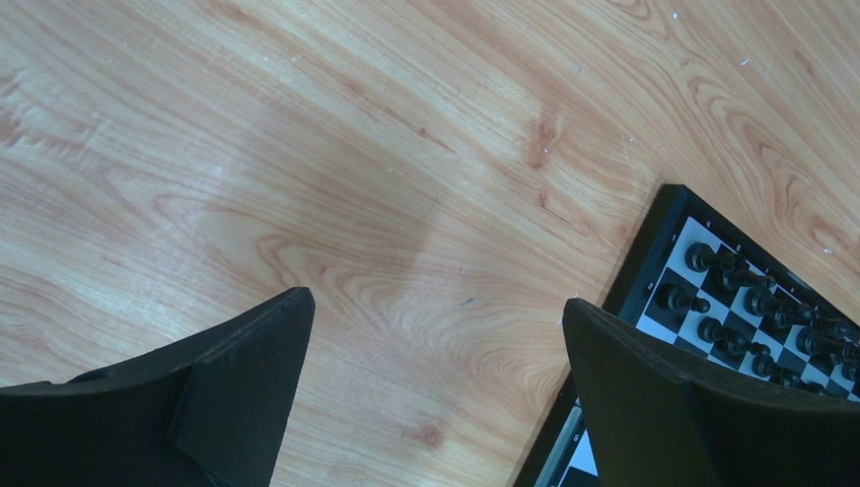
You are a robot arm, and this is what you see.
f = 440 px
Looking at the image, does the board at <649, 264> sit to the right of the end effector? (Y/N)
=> Y
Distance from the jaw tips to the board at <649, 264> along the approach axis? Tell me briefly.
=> 74 mm more.
